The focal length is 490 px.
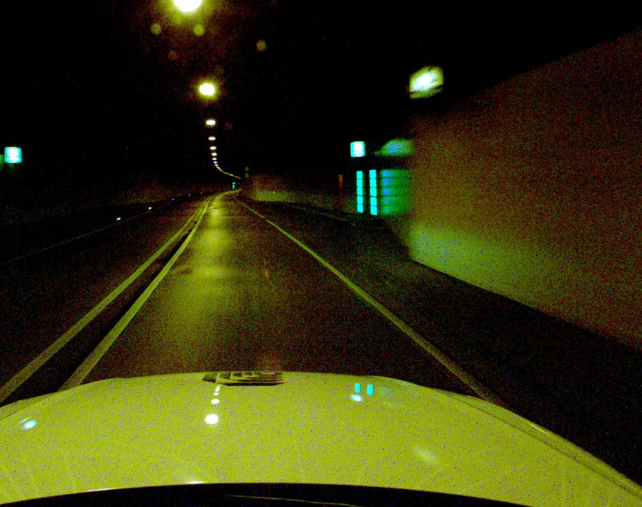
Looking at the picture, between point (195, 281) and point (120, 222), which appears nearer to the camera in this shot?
point (195, 281)

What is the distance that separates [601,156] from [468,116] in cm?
248

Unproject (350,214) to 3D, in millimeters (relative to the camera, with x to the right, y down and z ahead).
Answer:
(1055, -1622, 20452)

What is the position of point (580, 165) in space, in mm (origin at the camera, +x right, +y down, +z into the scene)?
(2372, -846, 5021)

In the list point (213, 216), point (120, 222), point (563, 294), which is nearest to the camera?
point (563, 294)

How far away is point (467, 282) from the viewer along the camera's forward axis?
7129mm

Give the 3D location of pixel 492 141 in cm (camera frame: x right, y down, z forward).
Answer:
(209, -141, 649)

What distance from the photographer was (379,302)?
6608 millimetres

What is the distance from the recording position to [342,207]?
24770 mm

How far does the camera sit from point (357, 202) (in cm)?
2241

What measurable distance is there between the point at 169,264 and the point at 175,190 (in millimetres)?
57334

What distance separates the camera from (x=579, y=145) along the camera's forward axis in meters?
5.01

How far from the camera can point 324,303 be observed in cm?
657

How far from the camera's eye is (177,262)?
9.65m

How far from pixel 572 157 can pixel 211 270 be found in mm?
5793

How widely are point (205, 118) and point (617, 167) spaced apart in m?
21.3

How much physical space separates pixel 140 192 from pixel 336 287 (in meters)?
37.5

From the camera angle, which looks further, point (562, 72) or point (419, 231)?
point (419, 231)

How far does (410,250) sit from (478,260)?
3068mm

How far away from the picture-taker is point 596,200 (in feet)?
16.0

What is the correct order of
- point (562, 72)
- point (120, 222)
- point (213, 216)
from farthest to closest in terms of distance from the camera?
point (213, 216), point (120, 222), point (562, 72)

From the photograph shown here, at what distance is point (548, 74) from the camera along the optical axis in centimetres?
530

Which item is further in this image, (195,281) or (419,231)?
(419,231)
